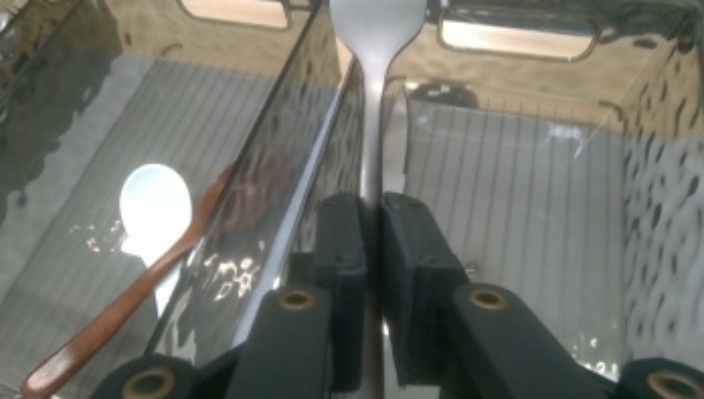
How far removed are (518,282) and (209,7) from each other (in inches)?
10.25

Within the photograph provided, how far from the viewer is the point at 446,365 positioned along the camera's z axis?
0.245 feet

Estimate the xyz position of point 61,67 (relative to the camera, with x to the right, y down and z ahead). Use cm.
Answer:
(-17.8, -8.1, 25.8)

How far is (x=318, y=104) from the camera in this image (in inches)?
10.72

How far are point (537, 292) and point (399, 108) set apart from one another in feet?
0.454

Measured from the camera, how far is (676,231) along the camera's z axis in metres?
0.191

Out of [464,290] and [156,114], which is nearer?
[464,290]

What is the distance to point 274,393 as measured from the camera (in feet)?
0.161

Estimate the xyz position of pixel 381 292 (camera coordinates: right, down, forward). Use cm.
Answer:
(0.6, 1.9, 9.1)

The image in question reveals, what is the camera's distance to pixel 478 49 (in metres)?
0.269

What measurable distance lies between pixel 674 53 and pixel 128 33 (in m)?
0.336

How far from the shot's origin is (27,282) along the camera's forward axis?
0.849 feet

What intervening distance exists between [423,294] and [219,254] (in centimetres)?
14.0

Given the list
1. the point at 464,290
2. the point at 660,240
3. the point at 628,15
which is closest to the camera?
the point at 464,290

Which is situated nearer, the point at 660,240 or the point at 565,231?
the point at 660,240

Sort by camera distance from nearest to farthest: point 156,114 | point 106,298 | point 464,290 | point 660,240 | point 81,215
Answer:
1. point 464,290
2. point 660,240
3. point 106,298
4. point 81,215
5. point 156,114

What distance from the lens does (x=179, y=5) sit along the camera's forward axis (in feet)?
0.981

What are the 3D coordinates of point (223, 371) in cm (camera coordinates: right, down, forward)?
(-1.8, 2.5, 6.2)

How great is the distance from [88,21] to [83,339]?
0.196m

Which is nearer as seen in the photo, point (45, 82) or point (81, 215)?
point (45, 82)

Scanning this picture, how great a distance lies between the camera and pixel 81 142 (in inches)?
11.23

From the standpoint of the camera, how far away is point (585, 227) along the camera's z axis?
0.244 meters

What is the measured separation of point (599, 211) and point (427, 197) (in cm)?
9.3
